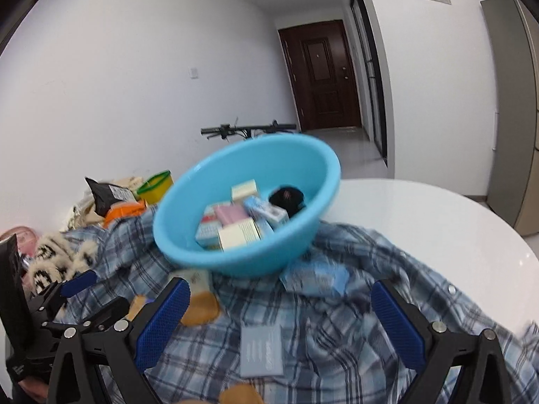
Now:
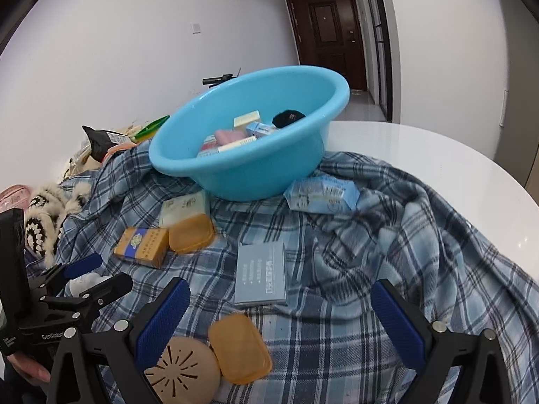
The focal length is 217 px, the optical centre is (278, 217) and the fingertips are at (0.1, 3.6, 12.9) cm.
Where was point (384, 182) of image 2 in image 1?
[372, 263]
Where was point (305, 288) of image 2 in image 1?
[299, 363]
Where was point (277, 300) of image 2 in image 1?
[276, 375]
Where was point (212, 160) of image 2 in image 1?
[214, 260]
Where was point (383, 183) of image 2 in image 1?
[371, 264]
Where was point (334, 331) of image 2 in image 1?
[323, 396]
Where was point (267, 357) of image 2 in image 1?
out of view
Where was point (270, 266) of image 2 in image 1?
[269, 347]
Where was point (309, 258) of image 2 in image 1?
[302, 338]
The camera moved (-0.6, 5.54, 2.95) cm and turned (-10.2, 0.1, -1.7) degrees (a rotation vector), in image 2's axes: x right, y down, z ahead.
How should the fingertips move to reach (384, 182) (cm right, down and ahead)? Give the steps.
In image 1: (372, 263)
Lens distortion: too large to triangulate
Depth by eye ~ 22.6 cm
Right of the camera ~ 12.2 cm
Down from the camera ~ -4.1 cm
From the fingertips = (right, down, depth) - fingertips = (12.2, -4.1, 22.6) - (0.1, 3.6, 12.9) = (12.1, -7.7, 9.7) cm
Between the fingers? no
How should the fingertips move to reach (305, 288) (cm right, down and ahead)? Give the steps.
In image 1: (299, 363)
Lens distortion: too large to triangulate
Depth by eye ~ 18.2 cm
Right of the camera ~ 2.3 cm
Down from the camera ~ 6.2 cm
From the fingertips = (right, down, depth) - fingertips = (2.3, 6.2, 18.2) - (0.1, 3.6, 12.9) = (2.2, 2.6, 5.3) cm
Between the fingers? no
